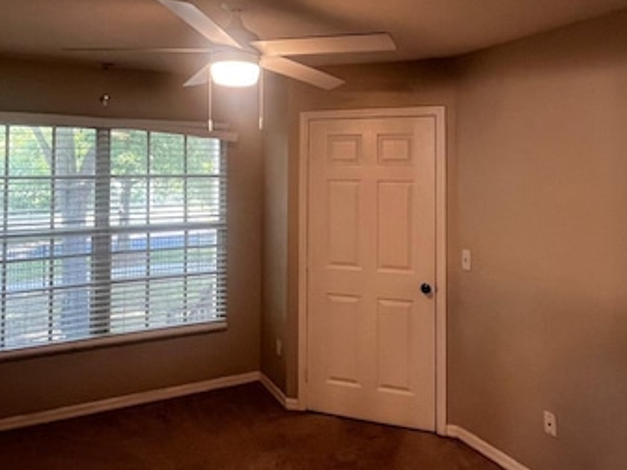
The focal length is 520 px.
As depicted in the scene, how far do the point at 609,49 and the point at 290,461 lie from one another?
285 cm

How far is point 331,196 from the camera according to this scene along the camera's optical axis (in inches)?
149

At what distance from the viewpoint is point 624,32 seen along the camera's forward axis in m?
2.41

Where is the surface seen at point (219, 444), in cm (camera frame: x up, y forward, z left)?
(-129, 352, 60)

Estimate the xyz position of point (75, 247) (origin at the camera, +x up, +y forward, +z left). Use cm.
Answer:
(-7, 373, 171)

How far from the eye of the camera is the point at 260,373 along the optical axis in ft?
14.9

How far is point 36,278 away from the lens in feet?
11.9

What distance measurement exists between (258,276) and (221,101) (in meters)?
1.49

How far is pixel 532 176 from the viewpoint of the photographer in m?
2.98

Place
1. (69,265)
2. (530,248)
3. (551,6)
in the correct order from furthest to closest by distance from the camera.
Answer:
(69,265), (530,248), (551,6)

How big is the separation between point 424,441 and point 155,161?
8.81 ft

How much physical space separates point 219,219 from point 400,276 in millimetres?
1512

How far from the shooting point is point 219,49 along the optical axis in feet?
6.57

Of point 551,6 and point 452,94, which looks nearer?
point 551,6

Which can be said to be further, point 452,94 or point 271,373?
point 271,373

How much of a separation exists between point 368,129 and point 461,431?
6.76 ft

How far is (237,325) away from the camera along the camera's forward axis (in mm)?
4422

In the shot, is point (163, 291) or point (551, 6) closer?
point (551, 6)

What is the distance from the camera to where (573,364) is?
113 inches

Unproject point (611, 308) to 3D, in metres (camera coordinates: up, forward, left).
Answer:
(-0.32, 2.66, -1.41)

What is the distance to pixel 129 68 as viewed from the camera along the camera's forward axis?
12.1ft

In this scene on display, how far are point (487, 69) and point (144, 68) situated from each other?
241 centimetres

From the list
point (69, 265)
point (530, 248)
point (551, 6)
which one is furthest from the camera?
point (69, 265)
